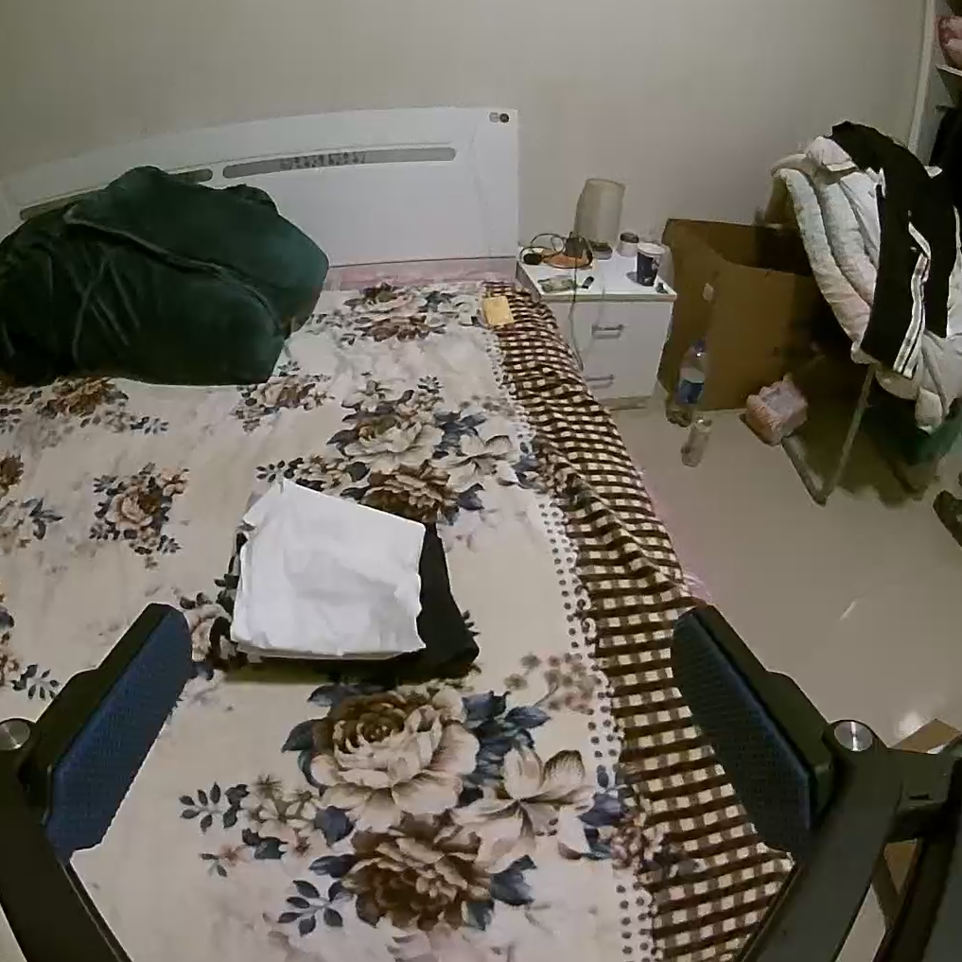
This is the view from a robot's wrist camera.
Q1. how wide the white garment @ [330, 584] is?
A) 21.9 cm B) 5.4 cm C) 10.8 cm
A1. A)

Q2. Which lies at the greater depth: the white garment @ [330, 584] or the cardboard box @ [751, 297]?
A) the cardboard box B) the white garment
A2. A)

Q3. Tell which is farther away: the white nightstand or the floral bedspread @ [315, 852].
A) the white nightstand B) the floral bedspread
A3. A)

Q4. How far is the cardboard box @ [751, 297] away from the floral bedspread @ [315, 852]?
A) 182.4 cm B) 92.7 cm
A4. A)

